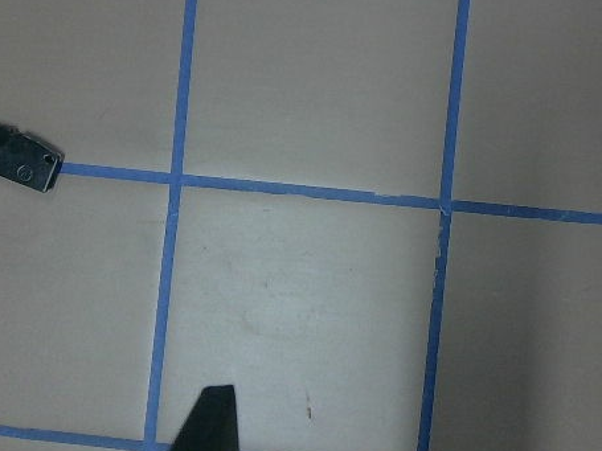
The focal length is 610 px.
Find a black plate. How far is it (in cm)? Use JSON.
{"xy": [7, 158], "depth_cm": 53.4}
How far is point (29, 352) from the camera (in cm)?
54.3
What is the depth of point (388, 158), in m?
0.542
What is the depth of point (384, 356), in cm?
54.1
